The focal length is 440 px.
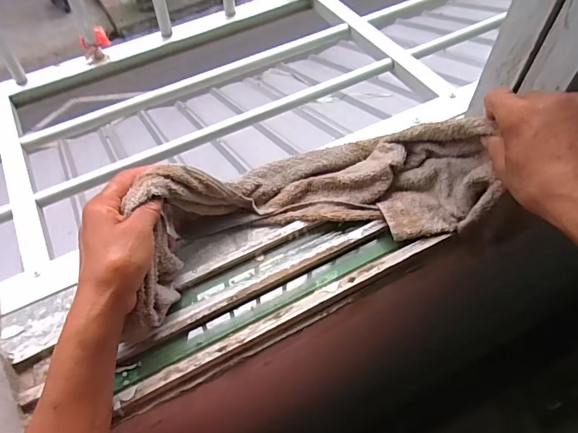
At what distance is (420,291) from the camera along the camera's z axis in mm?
1098

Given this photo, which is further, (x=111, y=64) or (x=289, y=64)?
(x=289, y=64)

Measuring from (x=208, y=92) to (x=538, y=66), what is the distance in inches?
88.91

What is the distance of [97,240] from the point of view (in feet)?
1.100

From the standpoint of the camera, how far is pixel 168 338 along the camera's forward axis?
1.275 feet

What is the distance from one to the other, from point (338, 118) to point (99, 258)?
5.934ft

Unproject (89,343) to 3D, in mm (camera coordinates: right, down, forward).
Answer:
(-145, 92, 310)

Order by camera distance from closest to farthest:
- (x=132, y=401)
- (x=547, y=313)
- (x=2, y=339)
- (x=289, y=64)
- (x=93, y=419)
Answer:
(x=93, y=419) → (x=132, y=401) → (x=2, y=339) → (x=547, y=313) → (x=289, y=64)

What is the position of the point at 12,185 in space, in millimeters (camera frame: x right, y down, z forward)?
(-339, -38, 518)

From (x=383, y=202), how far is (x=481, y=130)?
4.38 inches

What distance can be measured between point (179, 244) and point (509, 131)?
32.1 centimetres

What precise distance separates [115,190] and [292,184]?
0.187 metres

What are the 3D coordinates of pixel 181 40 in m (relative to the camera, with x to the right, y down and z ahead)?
(-0.181, -0.296, 0.726)

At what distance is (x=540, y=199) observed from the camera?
0.330 meters

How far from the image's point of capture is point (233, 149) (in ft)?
6.311

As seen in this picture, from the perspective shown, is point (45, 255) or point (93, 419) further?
point (45, 255)

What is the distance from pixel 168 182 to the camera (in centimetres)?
38.6

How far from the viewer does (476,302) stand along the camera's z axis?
41.31 inches

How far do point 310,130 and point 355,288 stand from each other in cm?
167.4

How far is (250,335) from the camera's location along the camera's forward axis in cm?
38.9

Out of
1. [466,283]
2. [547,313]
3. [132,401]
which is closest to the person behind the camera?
[132,401]

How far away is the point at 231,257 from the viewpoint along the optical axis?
43.5cm
